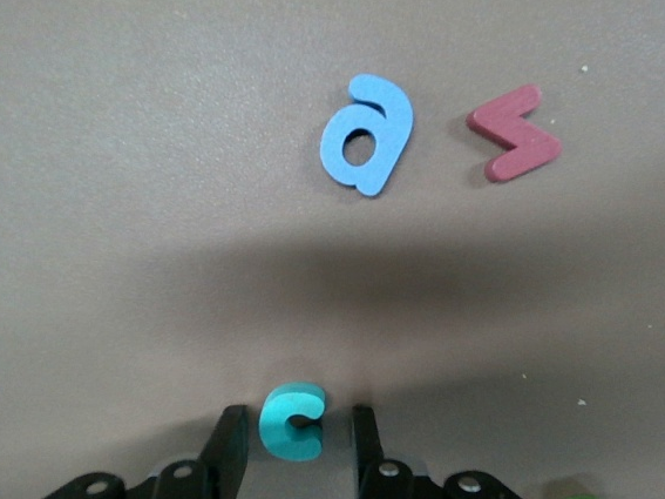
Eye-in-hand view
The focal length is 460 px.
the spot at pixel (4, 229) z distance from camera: 145 millimeters
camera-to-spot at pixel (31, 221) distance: 145 millimeters
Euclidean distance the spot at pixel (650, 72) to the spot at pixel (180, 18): 150 millimeters
